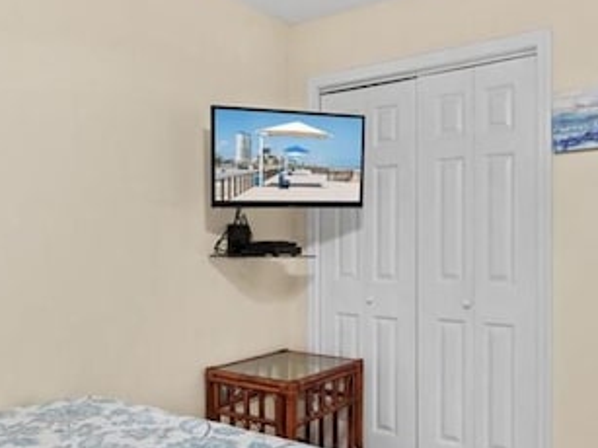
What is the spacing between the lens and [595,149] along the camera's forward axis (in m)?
2.31

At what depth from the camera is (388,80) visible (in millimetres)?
2998

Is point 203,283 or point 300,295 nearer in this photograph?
point 203,283

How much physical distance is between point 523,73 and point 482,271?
3.01ft

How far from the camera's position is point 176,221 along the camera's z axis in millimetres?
2672

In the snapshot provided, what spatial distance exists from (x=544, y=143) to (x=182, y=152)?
1604 millimetres

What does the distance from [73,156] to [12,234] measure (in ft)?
1.21

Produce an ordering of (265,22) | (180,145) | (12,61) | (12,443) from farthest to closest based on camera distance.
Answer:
(265,22), (180,145), (12,61), (12,443)

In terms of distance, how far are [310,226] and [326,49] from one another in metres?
0.97

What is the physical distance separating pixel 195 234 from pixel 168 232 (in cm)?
15

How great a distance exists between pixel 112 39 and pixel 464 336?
6.60ft

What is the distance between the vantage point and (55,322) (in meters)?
2.22

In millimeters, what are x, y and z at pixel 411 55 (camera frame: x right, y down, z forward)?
(566, -829, 2863)

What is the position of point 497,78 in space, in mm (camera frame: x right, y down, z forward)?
(917, -664, 2621)

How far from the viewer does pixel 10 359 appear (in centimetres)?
208

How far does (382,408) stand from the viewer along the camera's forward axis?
3.00 m

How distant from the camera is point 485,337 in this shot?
2639mm

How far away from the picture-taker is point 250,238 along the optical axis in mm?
2811

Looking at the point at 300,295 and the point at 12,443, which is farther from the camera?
the point at 300,295

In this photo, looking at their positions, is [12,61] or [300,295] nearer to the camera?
[12,61]

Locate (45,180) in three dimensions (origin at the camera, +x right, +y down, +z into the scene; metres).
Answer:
(-0.91, -0.15, 2.20)

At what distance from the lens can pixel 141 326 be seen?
2.52 meters

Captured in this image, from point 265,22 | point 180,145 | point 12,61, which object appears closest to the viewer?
point 12,61
